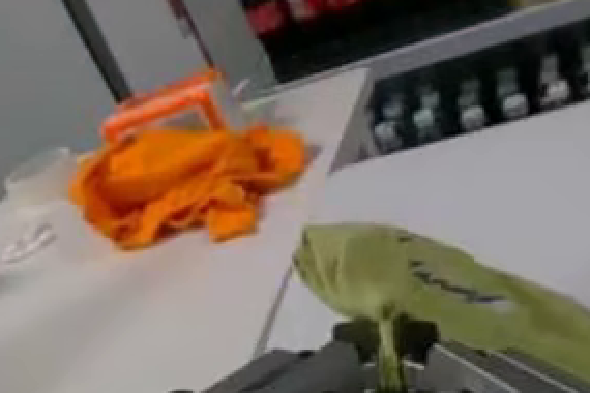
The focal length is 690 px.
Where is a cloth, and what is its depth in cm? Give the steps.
Position in the image: (168, 180)
Opposite edges: (73, 196), (300, 172)
Apparent span = sqrt((300 - 73)**2 + (196 - 172)**2) = 228 px
True span ~ 23.6 cm
Depth = focal length * true span / apparent span = 690 * 23.6 / 228 = 71.4 cm
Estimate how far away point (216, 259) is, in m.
0.607
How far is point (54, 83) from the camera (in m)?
1.875
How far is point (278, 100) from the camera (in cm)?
93.3
